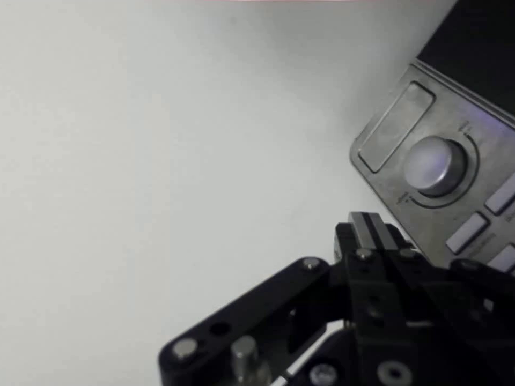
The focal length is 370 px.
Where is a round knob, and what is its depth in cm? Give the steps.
Pixel: (429, 165)
Edges: (417, 190), (452, 141)
Apparent size = sqrt((452 - 417)**2 + (190 - 141)**2) = 60 px
Actual size ~ 3.1 cm
Distance from the camera = focal length * actual size / apparent size = 370 * 3.1 / 60 = 19.1 cm
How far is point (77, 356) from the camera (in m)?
0.34
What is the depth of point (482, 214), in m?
0.17
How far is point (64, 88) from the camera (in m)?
0.20
